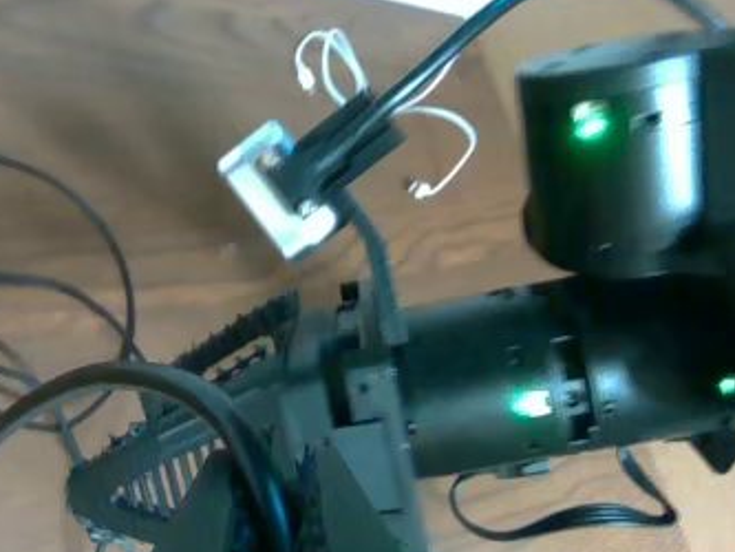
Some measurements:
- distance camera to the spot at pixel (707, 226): 20.5 centimeters
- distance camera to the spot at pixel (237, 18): 68.1 centimeters
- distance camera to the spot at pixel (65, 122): 50.4 centimeters
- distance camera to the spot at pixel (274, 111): 67.2 centimeters
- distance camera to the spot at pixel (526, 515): 72.4 centimeters
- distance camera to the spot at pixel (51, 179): 47.9 centimeters
